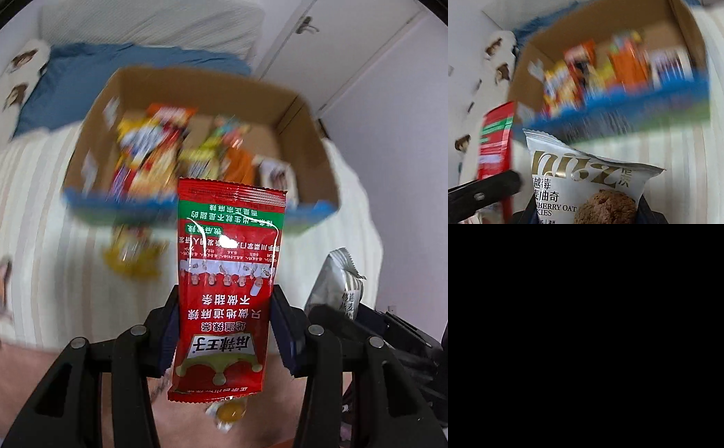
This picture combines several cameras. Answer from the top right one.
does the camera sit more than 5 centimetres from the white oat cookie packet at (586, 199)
Yep.
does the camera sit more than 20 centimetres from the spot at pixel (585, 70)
Yep.
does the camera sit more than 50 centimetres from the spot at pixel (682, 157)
Nope.
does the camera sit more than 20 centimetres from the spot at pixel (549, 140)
Nope.
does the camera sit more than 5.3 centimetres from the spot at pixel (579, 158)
Yep.
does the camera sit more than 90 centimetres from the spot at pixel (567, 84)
Nope.
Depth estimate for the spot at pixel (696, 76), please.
The image puts the spot at pixel (696, 76) at a depth of 17.2 centimetres.
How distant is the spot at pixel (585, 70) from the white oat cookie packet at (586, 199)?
Straight-line distance, the white oat cookie packet at (586, 199) to the spot at pixel (585, 70): 30.8 centimetres.
